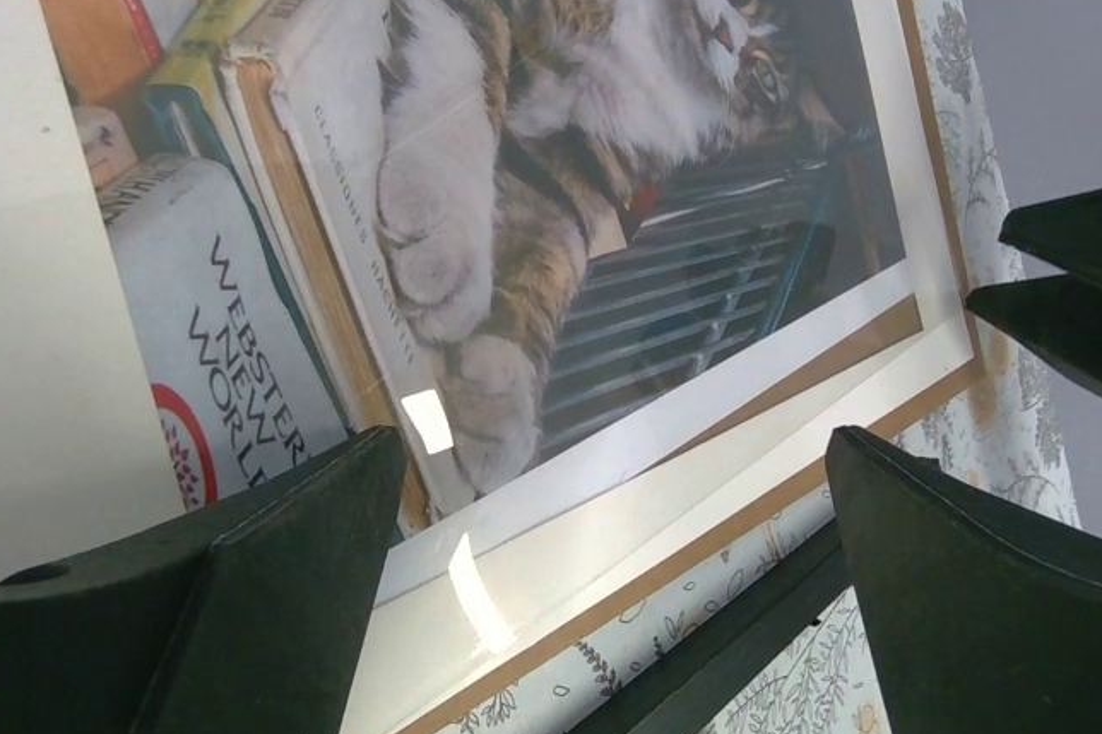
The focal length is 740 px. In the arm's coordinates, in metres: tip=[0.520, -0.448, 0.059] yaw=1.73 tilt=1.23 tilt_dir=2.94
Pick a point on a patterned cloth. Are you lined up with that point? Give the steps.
Patterned cloth: at (995, 440)
Spot straight below the gripper: (509, 443)
Gap right in the picture: about 0.314 m
Gap up in the picture: about 0.017 m
Picture right, in the arm's axes = (cos(yaw), sin(yaw)) = (cos(1.73), sin(1.73)) = (-0.159, 0.987)
Picture up, in the arm's axes = (-sin(yaw), cos(yaw)) = (-0.987, -0.159)
Move = gap right * picture right + gap up * picture up = 0.314 * (-0.159, 0.987) + 0.017 * (-0.987, -0.159) = (-0.067, 0.307) m
Goal = tip + move = (0.520, -0.448) + (-0.067, 0.307) = (0.453, -0.141) m
Length of the move = sqrt((-0.067)^2 + 0.307^2) = 0.314 m
Lined up (within 0.02 m)? 0.314 >= 0.02, so no
